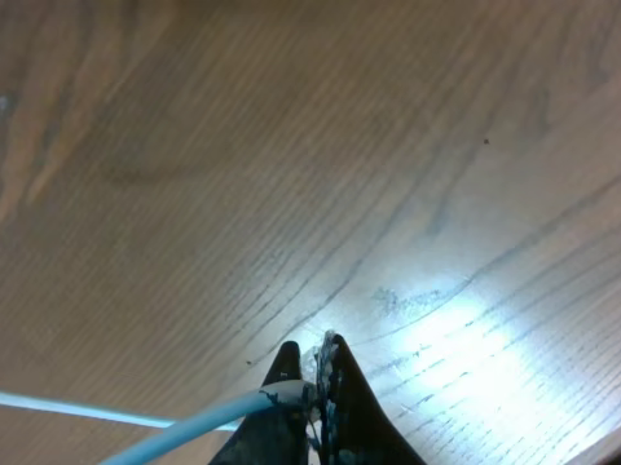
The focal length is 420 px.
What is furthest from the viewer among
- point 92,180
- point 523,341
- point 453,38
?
point 523,341

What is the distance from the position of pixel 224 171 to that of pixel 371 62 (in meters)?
0.096

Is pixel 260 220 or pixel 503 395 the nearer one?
pixel 260 220

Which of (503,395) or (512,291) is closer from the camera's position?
(512,291)

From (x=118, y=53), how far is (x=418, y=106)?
0.157 metres

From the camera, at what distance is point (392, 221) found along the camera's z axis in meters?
0.236

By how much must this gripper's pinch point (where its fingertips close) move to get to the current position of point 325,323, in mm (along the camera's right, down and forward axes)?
(11, 20, 159)

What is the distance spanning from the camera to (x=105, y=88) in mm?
217

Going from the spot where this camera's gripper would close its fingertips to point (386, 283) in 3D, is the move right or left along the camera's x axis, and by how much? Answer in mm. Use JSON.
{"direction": "right", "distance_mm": 46}

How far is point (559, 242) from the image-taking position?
23.8 cm

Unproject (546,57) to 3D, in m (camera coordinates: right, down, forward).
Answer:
(0.119, -0.089, 0.212)

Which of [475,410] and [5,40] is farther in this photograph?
[475,410]

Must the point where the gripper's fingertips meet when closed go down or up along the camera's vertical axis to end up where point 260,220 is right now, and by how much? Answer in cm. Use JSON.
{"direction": "up", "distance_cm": 4.1}

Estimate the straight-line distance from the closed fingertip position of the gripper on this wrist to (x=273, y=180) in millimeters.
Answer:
150

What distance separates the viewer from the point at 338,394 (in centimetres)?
7.4

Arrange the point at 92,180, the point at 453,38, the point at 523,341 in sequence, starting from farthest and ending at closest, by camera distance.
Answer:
the point at 523,341, the point at 92,180, the point at 453,38

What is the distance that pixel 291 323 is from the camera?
0.833 ft

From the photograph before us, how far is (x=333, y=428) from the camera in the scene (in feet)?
0.210

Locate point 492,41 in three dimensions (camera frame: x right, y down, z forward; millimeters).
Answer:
(91, -96, 210)

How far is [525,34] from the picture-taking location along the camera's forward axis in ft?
0.684

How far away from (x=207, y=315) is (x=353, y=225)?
104 millimetres

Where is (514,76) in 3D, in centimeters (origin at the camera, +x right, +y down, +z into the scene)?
(10.4, -8.0, 21.4)

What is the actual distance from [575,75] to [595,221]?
0.265 feet

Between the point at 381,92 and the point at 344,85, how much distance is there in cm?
1.9

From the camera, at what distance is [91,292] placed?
0.819 feet

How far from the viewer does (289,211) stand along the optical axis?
0.235 meters

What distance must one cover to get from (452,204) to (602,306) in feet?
0.371
